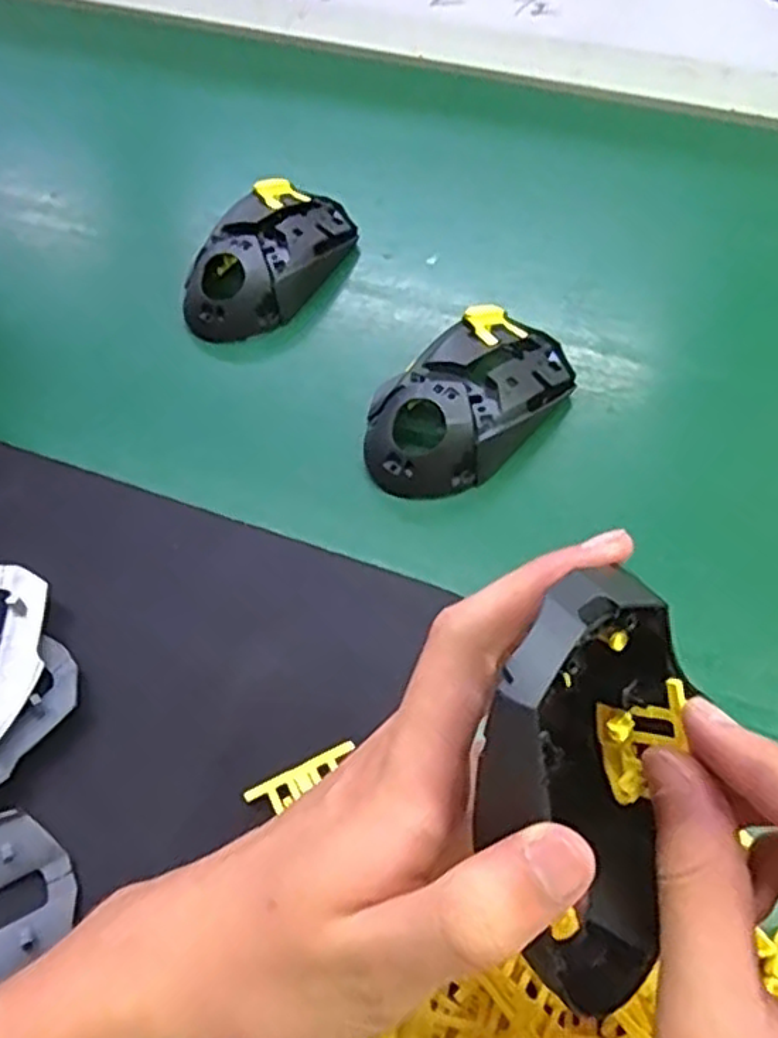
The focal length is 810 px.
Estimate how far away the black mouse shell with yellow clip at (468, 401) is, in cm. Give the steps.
Endpoints: (543, 331), (383, 491)
Real size ≈ 11.0 cm
Apparent size = √((543 − 383)² + (491 − 331)²) = 226 px
Distance from the camera = focal length × real size / apparent size = 810 × 11.0 / 226 = 39.4 cm
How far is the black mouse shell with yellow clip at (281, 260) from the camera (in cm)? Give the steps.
Endpoints: (322, 195), (198, 337)
Real size ≈ 10.7 cm
Apparent size = √((322 − 198)² + (337 − 195)²) = 189 px
Distance from the camera = focal length × real size / apparent size = 810 × 10.7 / 189 = 45.9 cm
